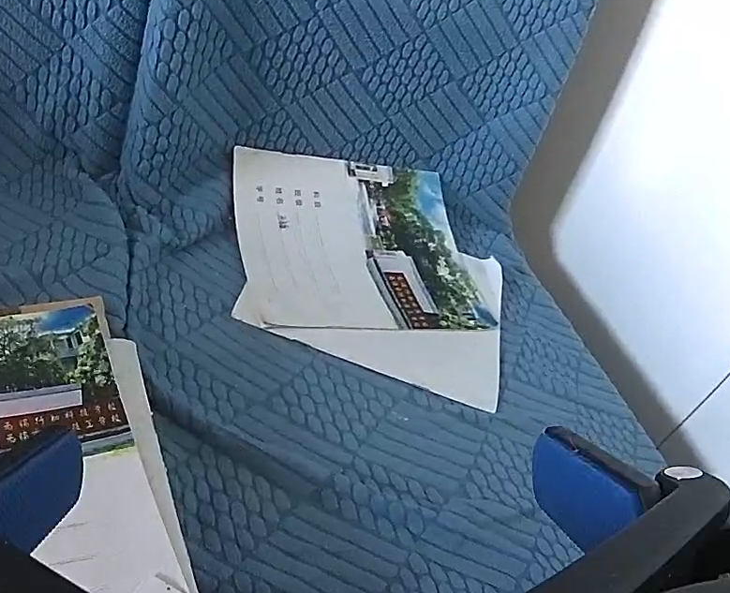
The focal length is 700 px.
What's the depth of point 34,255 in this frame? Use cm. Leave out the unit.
44
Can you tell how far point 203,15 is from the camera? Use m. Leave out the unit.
0.44
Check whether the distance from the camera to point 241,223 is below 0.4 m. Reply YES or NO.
NO
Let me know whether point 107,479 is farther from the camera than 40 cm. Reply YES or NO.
NO
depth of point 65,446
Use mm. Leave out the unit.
121
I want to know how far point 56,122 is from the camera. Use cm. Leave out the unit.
48
